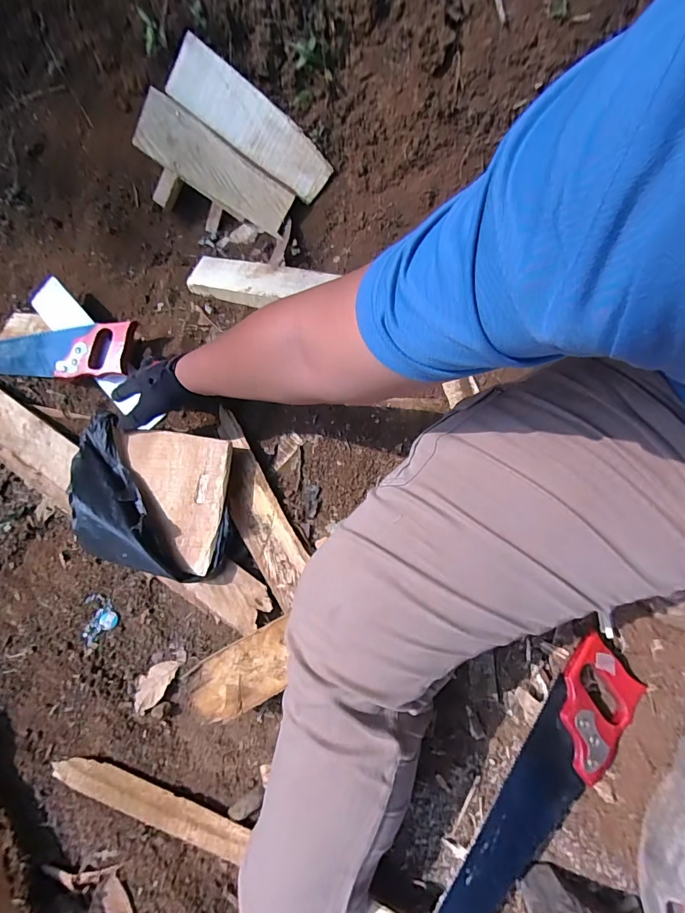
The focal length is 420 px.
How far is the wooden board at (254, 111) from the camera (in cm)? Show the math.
Opposite edges: (176, 61), (324, 186)
Physical size ≈ 32.3 cm
Apparent size = √((324 - 176)² + (186 - 61)²) = 194 px
Distance from the camera = focal length × physical size / apparent size = 420 × 32.3 / 194 = 69.9 cm
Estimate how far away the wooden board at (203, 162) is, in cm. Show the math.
Opposite edges: (141, 114), (284, 221)
Physical size ≈ 30.1 cm
Apparent size = √((284 - 141)² + (221 - 114)²) = 179 px
Distance from the camera = focal length × physical size / apparent size = 420 × 30.1 / 179 = 70.6 cm
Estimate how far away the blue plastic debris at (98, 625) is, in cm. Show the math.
Opposite edges: (99, 593), (92, 649)
Physical size ≈ 8.0 cm
Apparent size = √((99 - 92)² + (649 - 593)²) = 56 px
Distance from the camera = focal length × physical size / apparent size = 420 × 8.0 / 56 = 60.0 cm
